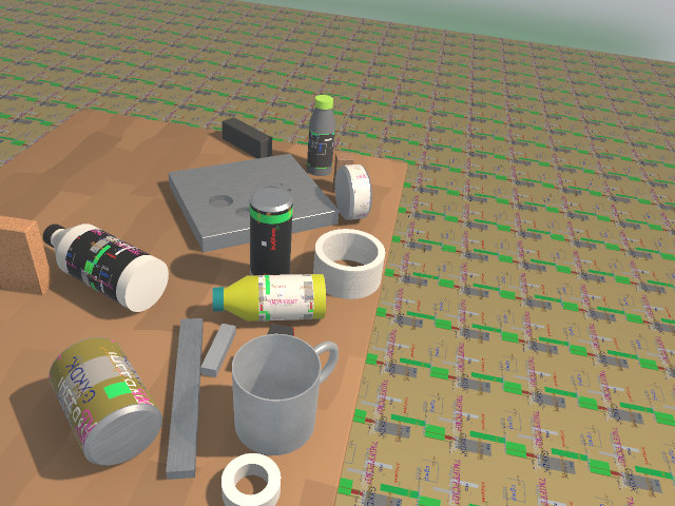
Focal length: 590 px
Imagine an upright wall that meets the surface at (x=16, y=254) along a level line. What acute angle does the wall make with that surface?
0 degrees
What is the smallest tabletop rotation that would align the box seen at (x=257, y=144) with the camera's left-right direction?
43 degrees
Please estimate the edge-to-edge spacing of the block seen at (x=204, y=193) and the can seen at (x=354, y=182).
10 mm
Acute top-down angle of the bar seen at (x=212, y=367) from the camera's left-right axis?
80 degrees
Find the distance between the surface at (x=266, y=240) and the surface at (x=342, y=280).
114 mm
